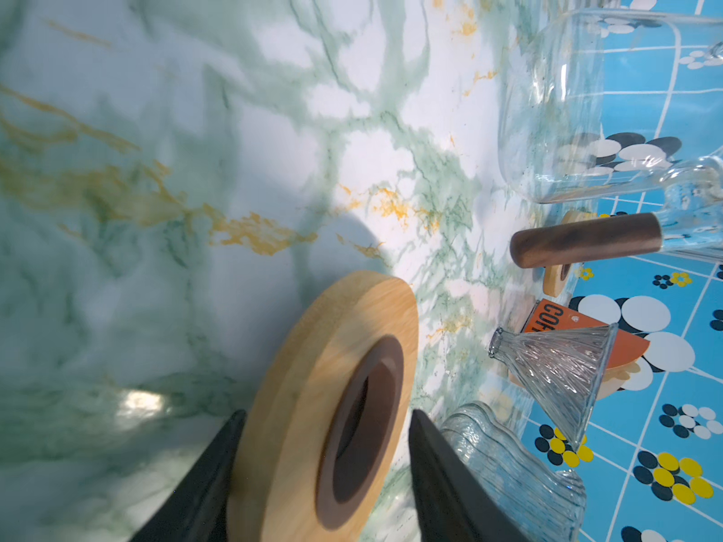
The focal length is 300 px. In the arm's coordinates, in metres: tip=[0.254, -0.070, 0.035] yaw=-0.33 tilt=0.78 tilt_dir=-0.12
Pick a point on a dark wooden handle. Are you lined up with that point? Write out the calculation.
Dark wooden handle: at (630, 234)
Going straight down, the gripper lands at: (273, 380)
Error right in the image ≈ 0.166 m
Error up in the image ≈ 0.036 m
Image right, in the arm's axes = (cos(yaw), sin(yaw)) = (cos(-0.33), sin(-0.33)) = (0.946, -0.324)
Image up, in the arm's axes = (-sin(yaw), cos(yaw)) = (0.324, 0.946)
Move = error right × image right + error up × image up = 0.166 × (0.946, -0.324) + 0.036 × (0.324, 0.946) = (0.169, -0.020) m
Target = tip + move = (0.254, -0.070) + (0.169, -0.020) = (0.423, -0.090) m
Length of the move = √(0.169² + (-0.020)²) = 0.170 m
Lined up (within 0.02 m)? 0.170 ≥ 0.02, so no
